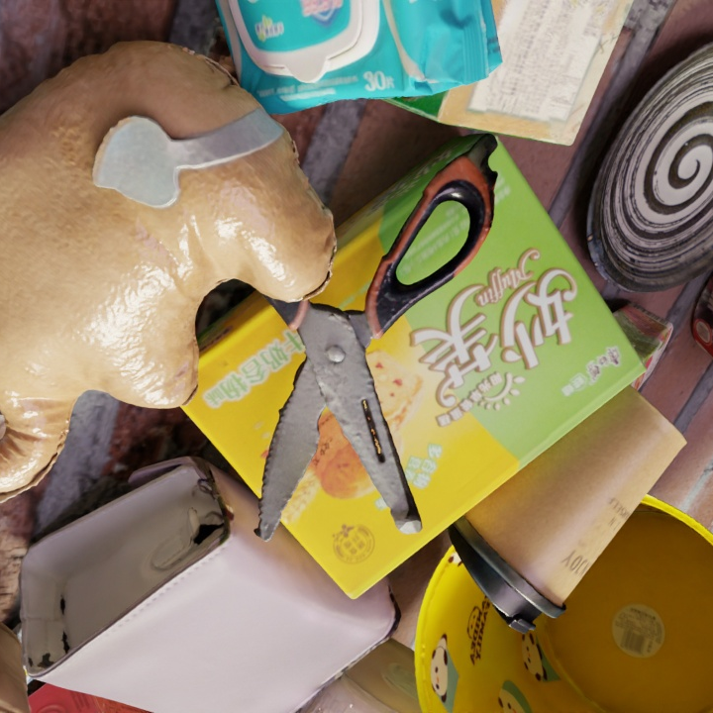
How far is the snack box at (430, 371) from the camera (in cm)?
49.2
